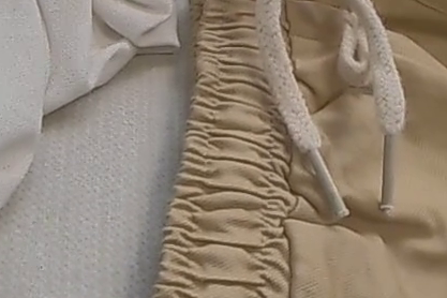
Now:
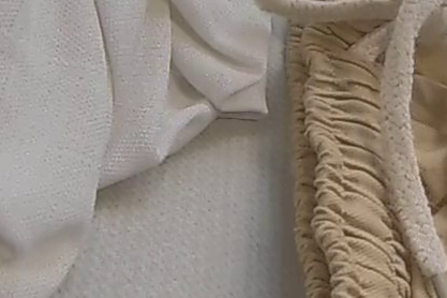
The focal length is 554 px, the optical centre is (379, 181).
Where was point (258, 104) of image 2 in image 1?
[171, 39]
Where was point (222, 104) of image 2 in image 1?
[139, 41]
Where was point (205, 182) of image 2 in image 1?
[132, 102]
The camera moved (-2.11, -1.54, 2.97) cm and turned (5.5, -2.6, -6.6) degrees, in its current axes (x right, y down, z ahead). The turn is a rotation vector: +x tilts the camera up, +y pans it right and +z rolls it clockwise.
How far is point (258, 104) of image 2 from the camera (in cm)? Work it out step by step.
Same point in image 1: (171, 39)
Lens distortion: too large to triangulate
Estimated depth ~ 13.2 cm
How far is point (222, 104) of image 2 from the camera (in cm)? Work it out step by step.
Same point in image 1: (139, 41)
Lens distortion: too large to triangulate
Estimated depth ~ 12.5 cm
